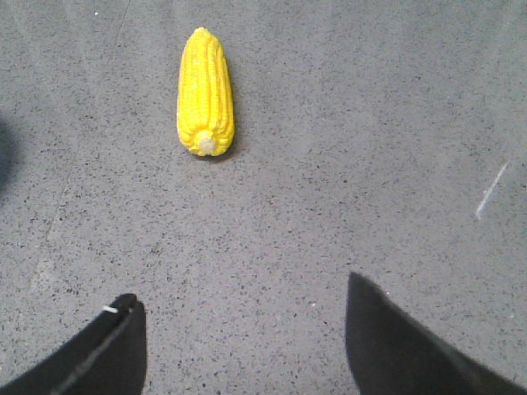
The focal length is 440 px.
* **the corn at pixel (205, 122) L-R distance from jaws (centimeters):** 3 to the left
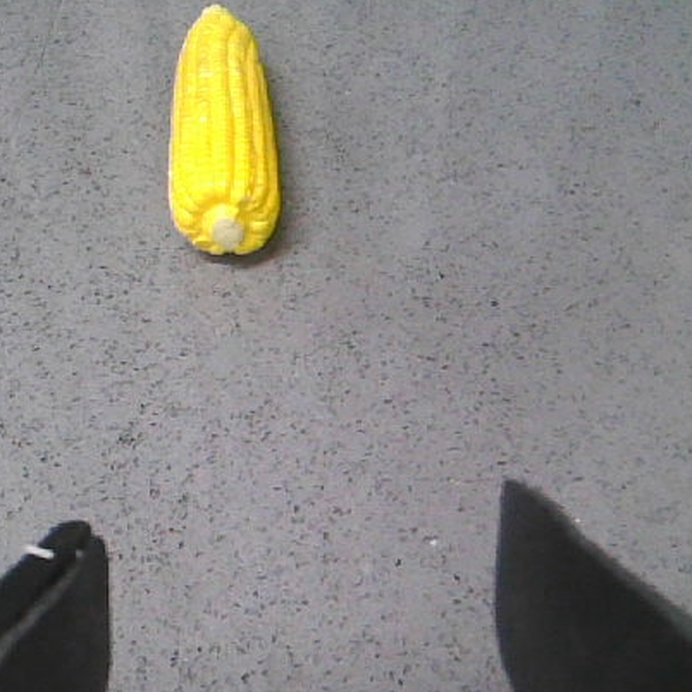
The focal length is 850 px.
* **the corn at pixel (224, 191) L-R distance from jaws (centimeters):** 3 to the left
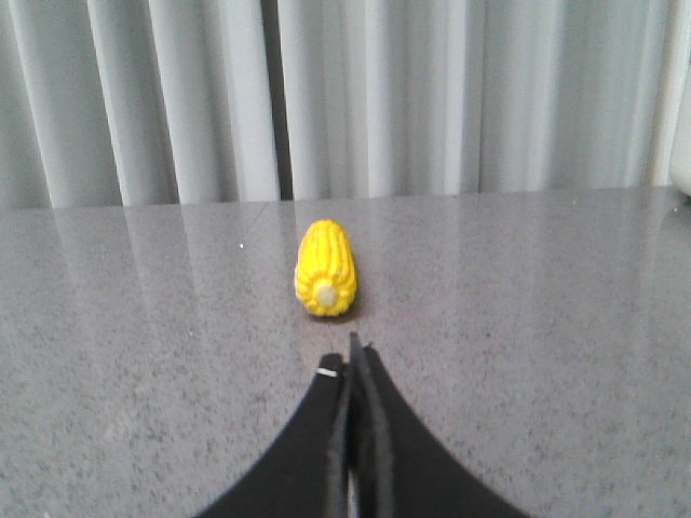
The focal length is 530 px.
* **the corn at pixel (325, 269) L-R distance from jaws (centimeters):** 2 to the left
